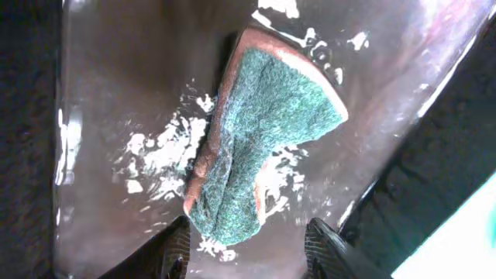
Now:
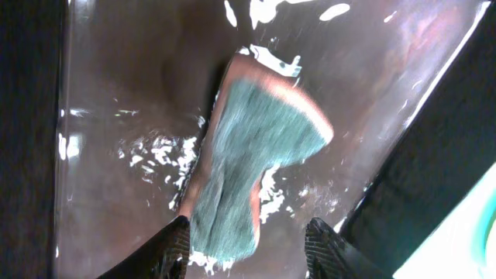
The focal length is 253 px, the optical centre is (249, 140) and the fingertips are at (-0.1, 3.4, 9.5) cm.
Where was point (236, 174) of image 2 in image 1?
[246, 151]
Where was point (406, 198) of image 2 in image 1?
[421, 181]
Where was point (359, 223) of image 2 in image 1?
[370, 206]
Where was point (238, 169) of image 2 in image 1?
[248, 145]
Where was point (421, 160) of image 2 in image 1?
[439, 144]
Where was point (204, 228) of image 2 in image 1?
[211, 208]
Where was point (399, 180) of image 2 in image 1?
[414, 165]
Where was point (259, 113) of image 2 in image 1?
[272, 86]
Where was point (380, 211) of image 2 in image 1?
[392, 194]
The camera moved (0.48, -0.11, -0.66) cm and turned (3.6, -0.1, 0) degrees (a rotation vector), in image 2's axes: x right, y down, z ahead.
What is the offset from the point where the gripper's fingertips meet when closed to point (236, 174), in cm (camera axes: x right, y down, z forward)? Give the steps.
Match in image 1: (246, 151)
Lens distortion: small
Without the rotation = (246, 151) rotated by (-3.6, 0.1, 0) degrees = (246, 167)
Parallax in x = 246 - 236 = 10 px
Pixels from centre = 246 - 249 = -3 px
Depth = (focal length × move right - pixels from centre × move ahead) / parallax = (253 × 0.48 - (-3) × (-0.66)) / 10 = (121.44 - 1.98) / 10 = 119.46 / 10 = 11.9 cm
Right of the camera = (x - centre x) × depth / focal length = (236 - 249) × 11.9 / 253 = -0.6 cm
Down from the camera = (y - centre y) × depth / focal length = (174 - 140) × 11.9 / 253 = 1.6 cm
Offset = (right, down, depth) - fingertips = (-0.6, 1.6, 11.9) - (-0.1, 3.4, 9.5) = (-0.5, -1.8, 2.4) cm
Would closing now pinch that exact spot? no
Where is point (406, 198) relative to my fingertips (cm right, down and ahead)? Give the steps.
Match in image 1: (421, 181)
Lens distortion: small
Without the rotation = (421, 181) rotated by (-3.6, 0.1, 0) degrees = (424, 198)
Parallax in x = 424 - 406 = 18 px
Pixels from centre = 424 - 249 = 175 px
Depth = (focal length × move right - pixels from centre × move ahead) / parallax = (253 × 0.48 - 175 × (-0.66)) / 18 = (121.44 - (-115.5)) / 18 = 236.94 / 18 = 13.2 cm
Right of the camera = (x - centre x) × depth / focal length = (406 - 249) × 13.2 / 253 = 8.2 cm
Down from the camera = (y - centre y) × depth / focal length = (198 - 140) × 13.2 / 253 = 3.0 cm
Offset = (right, down, depth) - fingertips = (8.2, 3.0, 13.2) - (-0.1, 3.4, 9.5) = (8.3, -0.4, 3.7) cm
Would closing now pinch that exact spot? no
